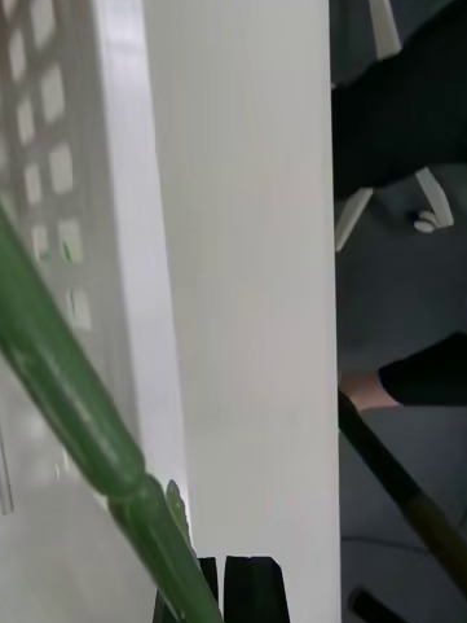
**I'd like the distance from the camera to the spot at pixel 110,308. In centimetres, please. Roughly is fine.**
Around 16 centimetres.

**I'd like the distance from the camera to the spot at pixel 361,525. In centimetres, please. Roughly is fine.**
Around 148 centimetres.

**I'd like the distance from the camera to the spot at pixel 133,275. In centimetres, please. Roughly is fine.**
Around 15 centimetres.

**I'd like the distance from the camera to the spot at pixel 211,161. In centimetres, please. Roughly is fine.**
Around 29 centimetres.

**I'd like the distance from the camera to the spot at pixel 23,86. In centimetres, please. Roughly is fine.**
Around 19 centimetres.

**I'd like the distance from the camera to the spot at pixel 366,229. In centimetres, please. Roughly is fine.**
Around 136 centimetres.

